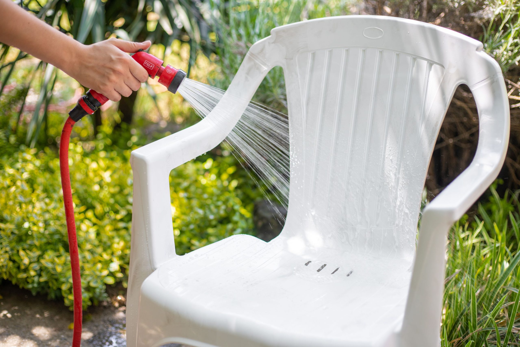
Give me the range from the camera to the red spray nozzle at (153, 71).
1: 310.1cm 2: 101.4cm 3: 177.3cm 4: 58.0cm
-> 2
How far from the camera would you say the chair backrest at (366, 124) is?
1: 110.5cm 2: 215.3cm
-> 1
How far from the camera would you say the chair armrest at (484, 151) is?
1: 56.0cm 2: 88.2cm
-> 2
Need depth of the point at (344, 249) from the camera.
1: 202.4cm 2: 111.0cm
-> 2
Compare the depth of the point at (109, 261) and the point at (434, 267). Which is farther?
1: the point at (434, 267) 2: the point at (109, 261)
-> 2
i need the depth for the point at (7, 267)
1: 43.9cm 2: 78.3cm 3: 139.8cm
-> 3
